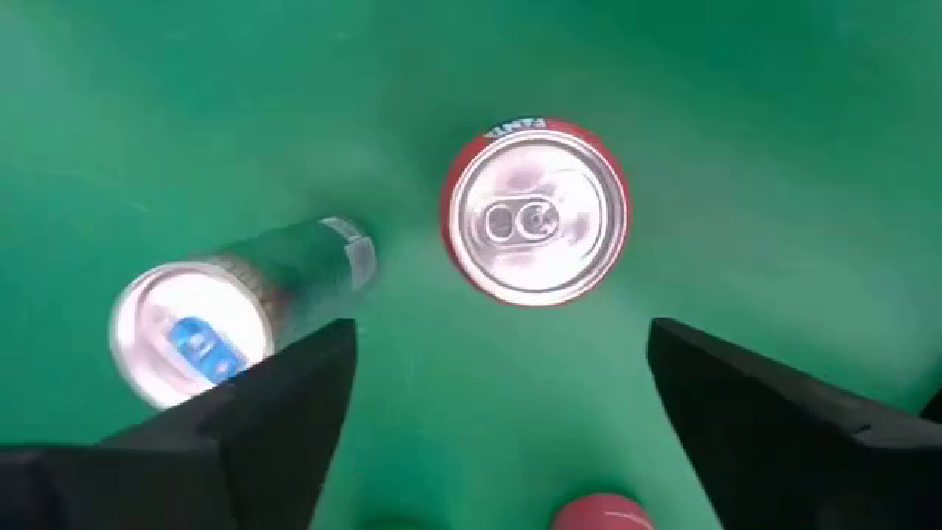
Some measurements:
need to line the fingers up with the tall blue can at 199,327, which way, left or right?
Left.
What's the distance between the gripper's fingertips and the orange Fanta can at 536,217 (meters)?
0.05m.
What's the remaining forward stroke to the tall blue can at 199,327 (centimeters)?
4cm.
